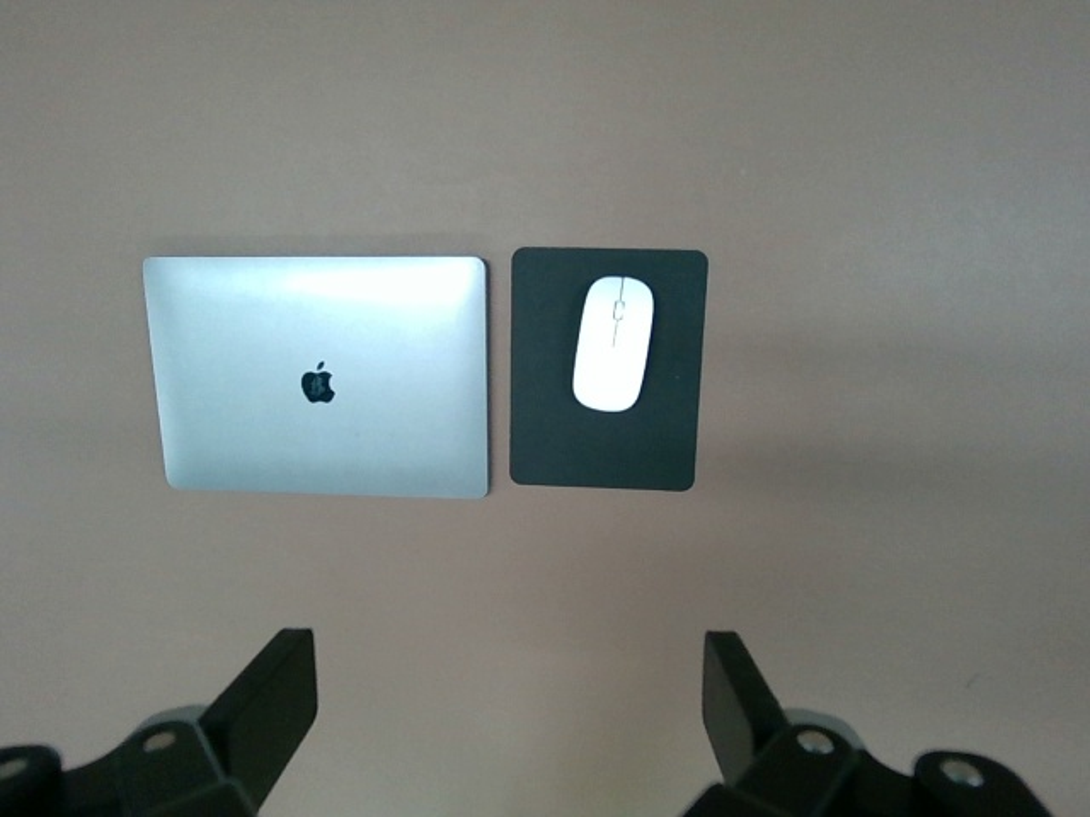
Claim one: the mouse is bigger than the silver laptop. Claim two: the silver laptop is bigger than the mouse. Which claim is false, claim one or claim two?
claim one
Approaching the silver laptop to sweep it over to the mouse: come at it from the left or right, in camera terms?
left
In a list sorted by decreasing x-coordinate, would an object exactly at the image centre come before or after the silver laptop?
before
